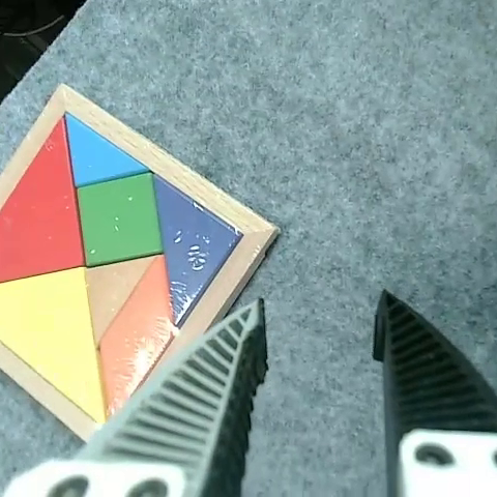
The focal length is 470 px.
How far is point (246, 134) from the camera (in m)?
0.196
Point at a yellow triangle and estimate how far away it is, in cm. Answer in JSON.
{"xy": [39, 316], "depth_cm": 20.3}
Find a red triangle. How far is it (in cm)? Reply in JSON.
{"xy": [34, 235], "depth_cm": 20.5}
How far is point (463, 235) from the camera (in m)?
0.183
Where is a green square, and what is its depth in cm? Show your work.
Location: (117, 207)
Endpoints: (114, 180), (124, 259)
Apparent size = √((124 − 114)² + (259 − 180)²) = 80 px
True size ≈ 3.4 cm
Depth = focal length × true size / apparent size = 470 × 3.4 / 80 = 20.0 cm
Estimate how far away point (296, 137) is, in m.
0.194
